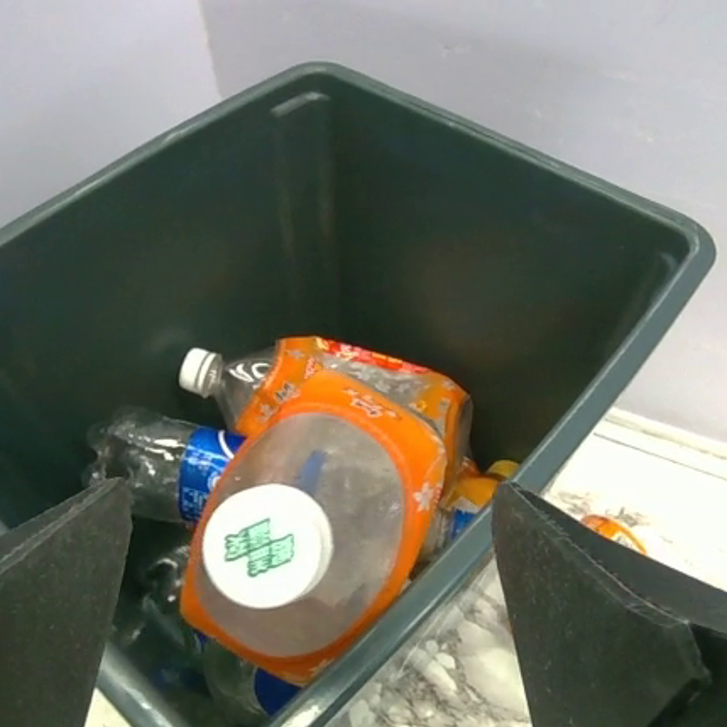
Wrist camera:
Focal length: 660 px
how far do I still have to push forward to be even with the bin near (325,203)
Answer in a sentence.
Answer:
In the pointing direction, the distance still to close between the jaws and the bin near (325,203) is 33.1 cm.
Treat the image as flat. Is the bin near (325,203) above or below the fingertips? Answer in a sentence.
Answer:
In the image, the bin near (325,203) is above the fingertips.
